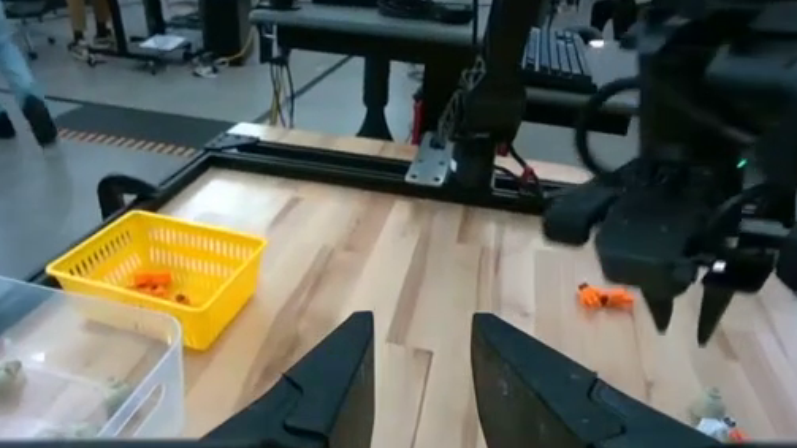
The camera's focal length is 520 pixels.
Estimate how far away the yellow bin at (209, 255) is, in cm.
49.1
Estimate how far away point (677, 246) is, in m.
0.271
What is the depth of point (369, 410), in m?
0.090
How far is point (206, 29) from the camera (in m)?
4.198
